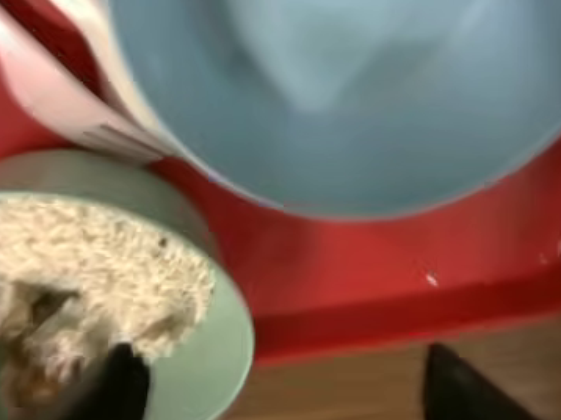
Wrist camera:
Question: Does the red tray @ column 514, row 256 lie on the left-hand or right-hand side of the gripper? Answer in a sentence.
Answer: The red tray @ column 514, row 256 is positioned to the gripper's right.

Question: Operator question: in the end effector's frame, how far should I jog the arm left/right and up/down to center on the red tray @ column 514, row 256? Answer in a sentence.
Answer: The sideways and vertical offset from the gripper's axis to the red tray @ column 514, row 256 is 9.9 cm right and 4.9 cm down.

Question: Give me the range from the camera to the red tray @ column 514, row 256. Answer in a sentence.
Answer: Measured from the camera, the red tray @ column 514, row 256 is 21.7 cm away.

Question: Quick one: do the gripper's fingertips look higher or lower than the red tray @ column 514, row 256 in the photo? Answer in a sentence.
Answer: In the photo, the gripper's fingertips appear lower than the red tray @ column 514, row 256.

